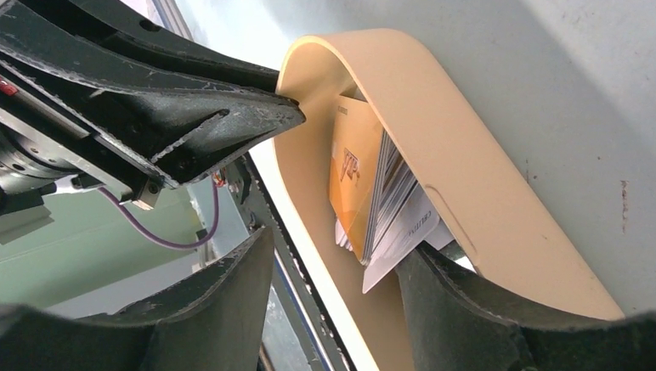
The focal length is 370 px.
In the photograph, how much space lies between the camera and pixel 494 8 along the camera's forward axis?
114 millimetres

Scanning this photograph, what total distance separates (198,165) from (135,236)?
1.783m

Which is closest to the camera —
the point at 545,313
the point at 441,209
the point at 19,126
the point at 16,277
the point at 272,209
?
the point at 545,313

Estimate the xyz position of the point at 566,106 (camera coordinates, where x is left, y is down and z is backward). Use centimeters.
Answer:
(-6.9, -2.3, -10.4)

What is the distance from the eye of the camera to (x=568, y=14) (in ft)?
0.317

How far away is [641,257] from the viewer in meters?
0.099

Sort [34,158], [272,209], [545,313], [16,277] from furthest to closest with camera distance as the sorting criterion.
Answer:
[16,277] > [272,209] > [34,158] > [545,313]

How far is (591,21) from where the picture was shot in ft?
0.303

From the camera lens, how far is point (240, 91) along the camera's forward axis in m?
0.167

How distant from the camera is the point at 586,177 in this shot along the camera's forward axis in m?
0.105

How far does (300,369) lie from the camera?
49.0 centimetres

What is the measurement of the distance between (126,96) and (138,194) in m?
0.052

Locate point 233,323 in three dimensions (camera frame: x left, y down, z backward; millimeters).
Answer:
(24, 34, -91)

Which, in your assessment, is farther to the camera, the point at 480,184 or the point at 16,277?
the point at 16,277

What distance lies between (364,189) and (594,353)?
0.382 feet

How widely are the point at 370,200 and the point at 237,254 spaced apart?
6.2 cm

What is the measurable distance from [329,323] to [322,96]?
0.241m

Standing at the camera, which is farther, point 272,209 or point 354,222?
point 272,209

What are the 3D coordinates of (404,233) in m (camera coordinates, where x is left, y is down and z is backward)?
(-0.028, 0.018, -0.135)

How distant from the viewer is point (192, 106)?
0.172m

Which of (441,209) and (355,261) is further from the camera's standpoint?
(355,261)

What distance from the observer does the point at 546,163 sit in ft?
0.374

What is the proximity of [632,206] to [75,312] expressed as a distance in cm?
236.3
